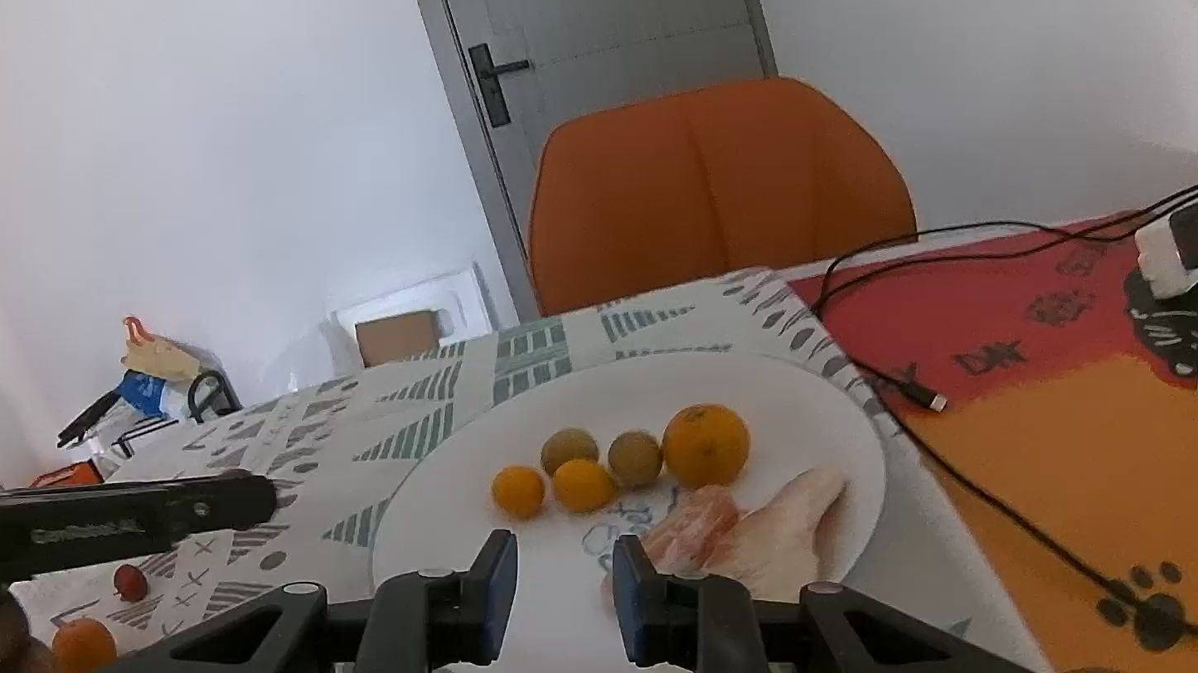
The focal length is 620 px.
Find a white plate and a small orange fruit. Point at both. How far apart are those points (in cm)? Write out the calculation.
White plate: at (564, 649), depth ≈ 20.5 cm
Small orange fruit: at (517, 488), depth ≈ 26.9 cm
Gap across the image ≈ 5.3 cm
Depth gap = 26.9 − 20.5 = 6.4 cm
Distance = √(gap across the image² + depth gap²) = √(5.3² + 6.4²) = 8.3 cm
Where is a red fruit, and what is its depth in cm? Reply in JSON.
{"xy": [130, 585], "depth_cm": 30.6}
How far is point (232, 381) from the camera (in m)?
1.84
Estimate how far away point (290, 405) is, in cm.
53.2
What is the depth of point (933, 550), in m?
0.18
